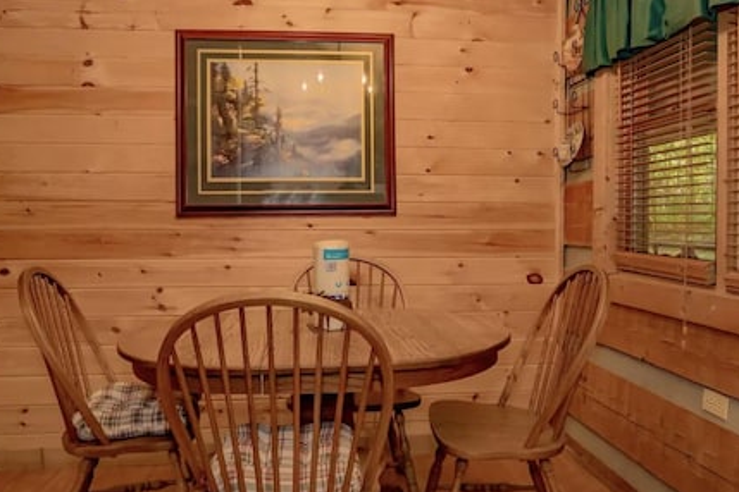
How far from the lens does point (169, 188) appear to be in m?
2.74

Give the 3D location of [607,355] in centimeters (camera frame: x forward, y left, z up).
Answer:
(261, -104, -48)

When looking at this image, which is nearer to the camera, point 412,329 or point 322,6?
point 412,329

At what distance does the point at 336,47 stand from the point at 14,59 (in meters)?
1.49

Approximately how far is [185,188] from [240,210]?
11.0 inches

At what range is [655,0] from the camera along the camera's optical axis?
2.11 m

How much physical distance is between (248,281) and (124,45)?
1.26 metres

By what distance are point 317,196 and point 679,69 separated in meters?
1.60

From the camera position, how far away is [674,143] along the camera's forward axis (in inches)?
86.6

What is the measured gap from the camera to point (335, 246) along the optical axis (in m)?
1.95

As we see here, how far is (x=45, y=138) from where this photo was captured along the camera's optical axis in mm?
2665

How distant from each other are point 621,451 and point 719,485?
555 millimetres

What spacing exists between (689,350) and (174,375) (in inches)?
66.6

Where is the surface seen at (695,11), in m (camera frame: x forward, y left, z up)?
(1.89, -1.07, 0.77)

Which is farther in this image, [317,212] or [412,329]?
[317,212]

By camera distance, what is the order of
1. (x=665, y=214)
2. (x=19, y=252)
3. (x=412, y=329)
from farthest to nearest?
(x=19, y=252) > (x=665, y=214) > (x=412, y=329)

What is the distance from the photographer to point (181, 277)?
2.77 meters

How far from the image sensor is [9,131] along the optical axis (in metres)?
2.65

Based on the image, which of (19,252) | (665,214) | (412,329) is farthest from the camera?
(19,252)

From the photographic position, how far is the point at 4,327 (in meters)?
2.70

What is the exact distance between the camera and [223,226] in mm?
2775

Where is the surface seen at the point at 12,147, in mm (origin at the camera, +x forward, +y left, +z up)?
(2654, 1653, 461)

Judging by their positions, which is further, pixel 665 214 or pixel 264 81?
pixel 264 81
